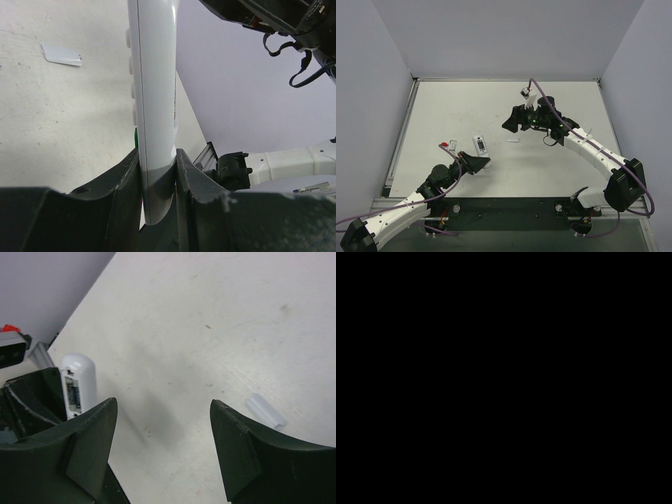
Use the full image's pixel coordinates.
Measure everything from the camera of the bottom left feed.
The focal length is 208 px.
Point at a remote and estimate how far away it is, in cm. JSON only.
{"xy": [79, 383], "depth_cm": 22.9}
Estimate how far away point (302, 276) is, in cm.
32.9
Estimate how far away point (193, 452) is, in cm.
35.3
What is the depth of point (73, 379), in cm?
23.0
